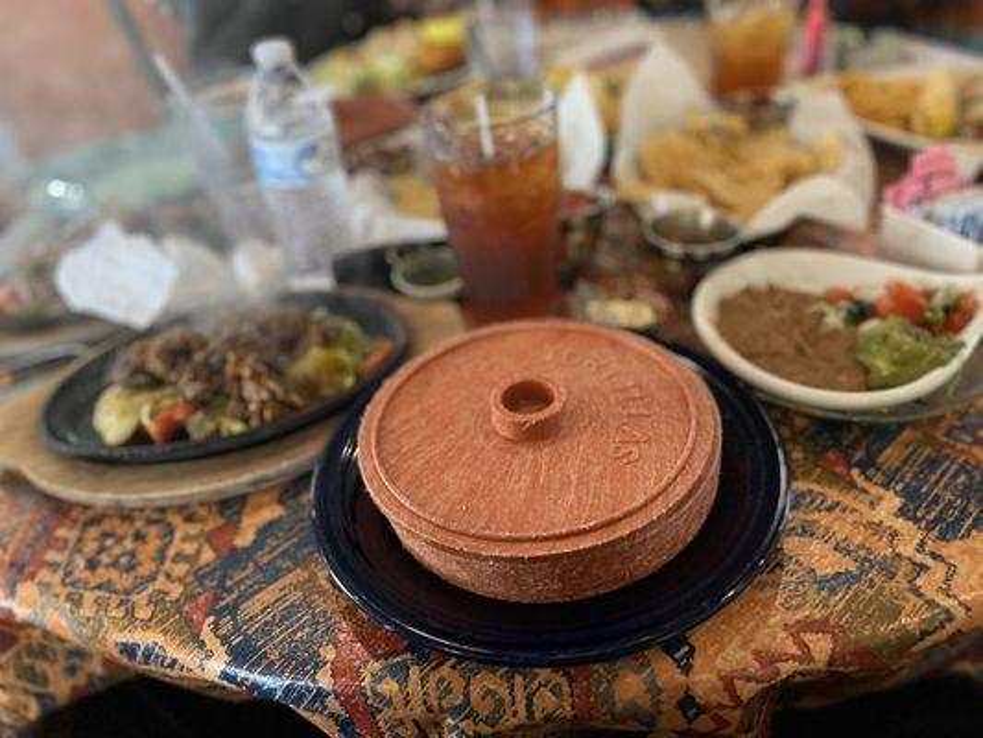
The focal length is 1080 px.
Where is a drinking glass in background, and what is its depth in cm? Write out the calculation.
Position in the image: (500, 194)
Edge pixels: (485, 82), (513, 318)
Size in the image = √((513 − 485)² + (318 − 82)²) = 238 px
True size ≈ 16.4 cm
Depth = focal length × true size / size in the image = 1080 × 16.4 / 238 = 74.4 cm
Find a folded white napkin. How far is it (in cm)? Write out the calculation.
Position in the image: (141, 277)
Edge pixels: (56, 275), (235, 281)
Size in the image = √((235 − 56)² + (281 − 275)²) = 179 px
True size ≈ 13.8 cm
Depth = focal length × true size / size in the image = 1080 × 13.8 / 179 = 83.3 cm
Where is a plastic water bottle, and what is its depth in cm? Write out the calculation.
Position in the image: (297, 165)
Edge pixels: (270, 39), (323, 286)
Size in the image = √((323 − 270)² + (286 − 39)²) = 253 px
True size ≈ 19.0 cm
Depth = focal length × true size / size in the image = 1080 × 19.0 / 253 = 81.1 cm
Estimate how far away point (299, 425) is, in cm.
67.8
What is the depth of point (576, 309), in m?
0.790
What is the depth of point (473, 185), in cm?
73.0
